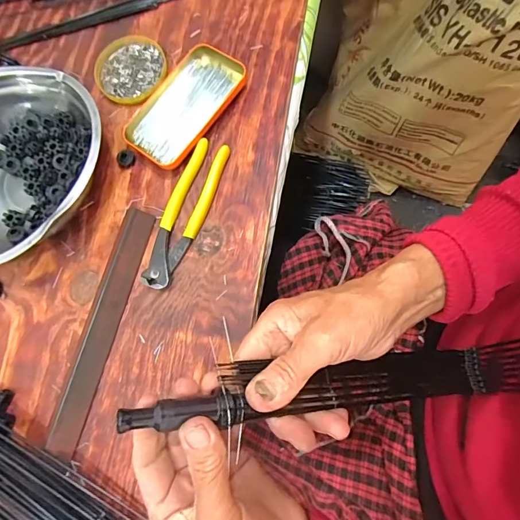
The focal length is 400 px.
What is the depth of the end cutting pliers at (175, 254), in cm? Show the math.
Edge pixels: (224, 145), (157, 290)
True span across the view ≈ 16.4 cm
Span in pixels = sqrt((224 - 157)^2 + (290 - 145)^2) = 160 px
Distance from the camera = focal length * true span / span in pixels = 400 * 16.4 / 160 = 41.0 cm
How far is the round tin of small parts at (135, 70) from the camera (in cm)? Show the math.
Edge pixels: (93, 70), (167, 70)
True span across the view ≈ 8.6 cm
Span in pixels = 167 - 93 = 74 px
Distance from the camera = focal length * true span / span in pixels = 400 * 8.6 / 74 = 46.5 cm
